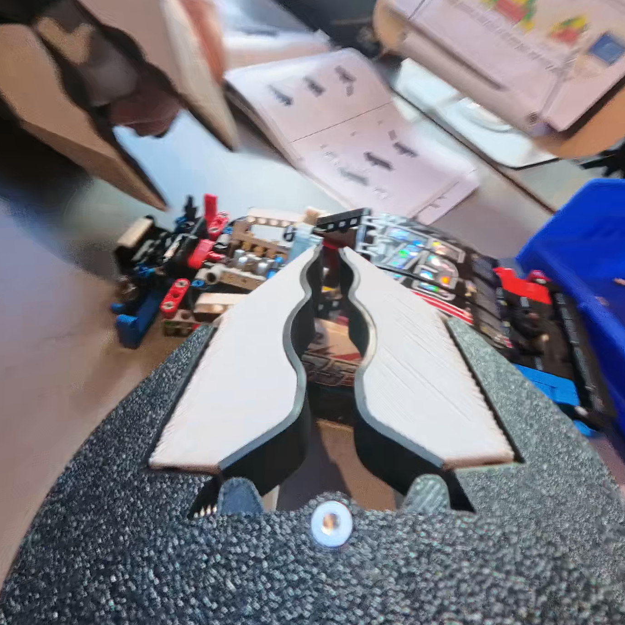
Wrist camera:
(1) Estimate the real-world distance between point (370, 126) and point (317, 247). In cm, please.
Solution: Approximately 33.2 centimetres
(2) Estimate the real-world distance between point (38, 52) and point (554, 243). In cm, please.
Solution: Approximately 33.3 centimetres
(3) Estimate the real-world distance between point (61, 12) and point (596, 470). In cm, please.
Solution: Approximately 25.2 centimetres
